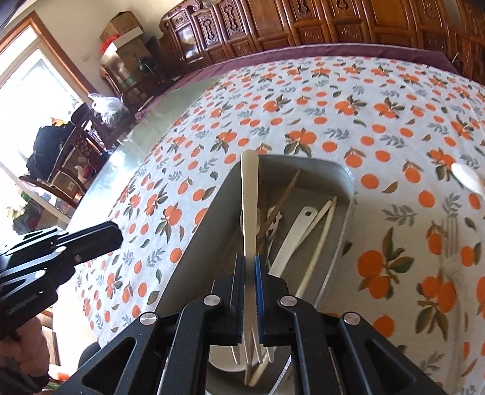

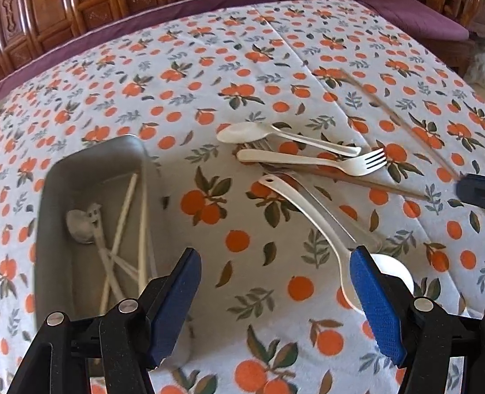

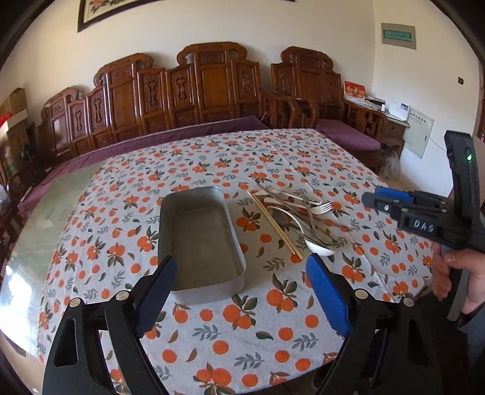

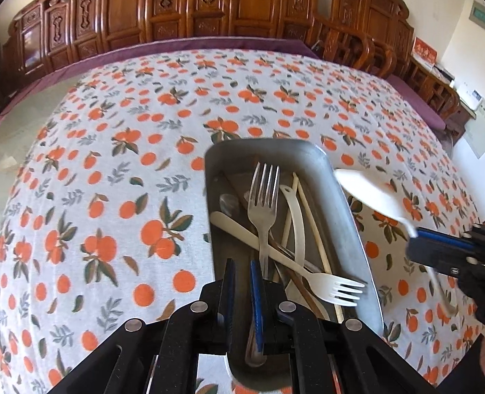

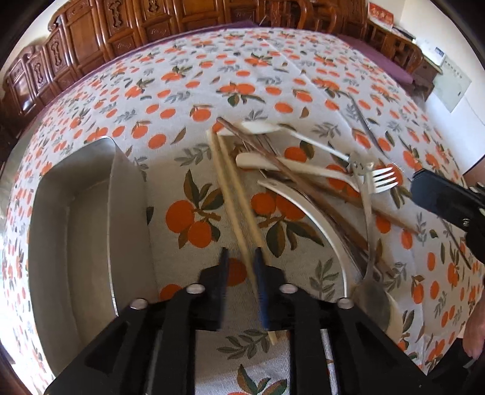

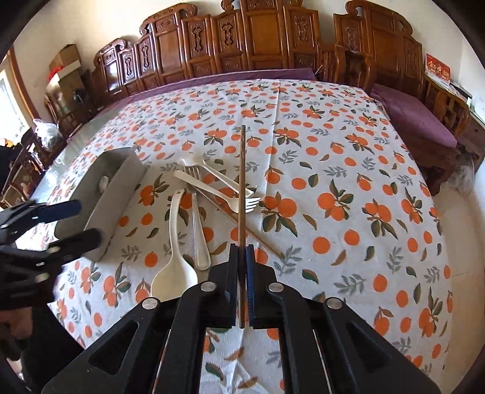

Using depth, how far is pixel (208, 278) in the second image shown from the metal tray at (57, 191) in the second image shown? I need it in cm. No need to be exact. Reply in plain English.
I get 19 cm.
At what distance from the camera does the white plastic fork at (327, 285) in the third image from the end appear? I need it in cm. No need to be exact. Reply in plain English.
It's 16 cm away.
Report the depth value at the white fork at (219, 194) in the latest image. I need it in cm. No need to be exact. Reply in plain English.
Close to 25 cm.
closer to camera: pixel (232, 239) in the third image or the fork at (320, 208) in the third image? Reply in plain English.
Pretty sure it's pixel (232, 239) in the third image.
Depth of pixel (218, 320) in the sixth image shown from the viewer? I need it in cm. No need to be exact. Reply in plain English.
Approximately 6 cm.
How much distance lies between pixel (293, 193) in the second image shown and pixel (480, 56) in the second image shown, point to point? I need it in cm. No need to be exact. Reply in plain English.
173 cm or so.
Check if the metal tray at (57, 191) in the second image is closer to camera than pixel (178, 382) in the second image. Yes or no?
no
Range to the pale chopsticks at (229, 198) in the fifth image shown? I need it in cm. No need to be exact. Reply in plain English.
The depth is 15 cm.
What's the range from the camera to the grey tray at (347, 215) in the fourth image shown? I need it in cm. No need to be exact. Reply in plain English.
About 17 cm.
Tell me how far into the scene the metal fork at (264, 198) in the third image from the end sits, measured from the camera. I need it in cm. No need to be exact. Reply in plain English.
Its depth is about 20 cm.
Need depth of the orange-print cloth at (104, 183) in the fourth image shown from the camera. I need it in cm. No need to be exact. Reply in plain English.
About 22 cm.
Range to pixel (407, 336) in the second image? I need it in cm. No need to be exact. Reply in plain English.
I'd estimate 6 cm.
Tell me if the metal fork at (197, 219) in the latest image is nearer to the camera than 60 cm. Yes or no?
yes
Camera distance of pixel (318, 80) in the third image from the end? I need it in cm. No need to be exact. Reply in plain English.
Depth: 43 cm.
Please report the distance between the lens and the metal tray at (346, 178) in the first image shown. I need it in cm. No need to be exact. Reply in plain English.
The camera is 16 cm from the metal tray at (346, 178) in the first image shown.
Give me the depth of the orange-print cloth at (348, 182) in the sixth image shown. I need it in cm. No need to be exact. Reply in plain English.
Depth: 24 cm.
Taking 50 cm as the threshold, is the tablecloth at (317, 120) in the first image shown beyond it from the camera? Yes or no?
no
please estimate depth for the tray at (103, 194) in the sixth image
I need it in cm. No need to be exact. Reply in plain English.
Somewhere near 22 cm.
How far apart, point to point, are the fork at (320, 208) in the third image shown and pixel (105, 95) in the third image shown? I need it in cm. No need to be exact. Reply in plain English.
approx 161 cm
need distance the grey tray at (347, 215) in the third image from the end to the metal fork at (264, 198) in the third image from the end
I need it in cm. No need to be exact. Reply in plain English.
roughly 8 cm
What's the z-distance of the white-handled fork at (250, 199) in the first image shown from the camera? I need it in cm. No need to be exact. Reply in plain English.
It's roughly 12 cm from the lens.
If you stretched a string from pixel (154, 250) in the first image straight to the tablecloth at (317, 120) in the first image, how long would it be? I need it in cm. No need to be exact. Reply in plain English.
They're about 31 cm apart.
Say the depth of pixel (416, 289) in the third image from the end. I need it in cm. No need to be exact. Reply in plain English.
That's 19 cm.
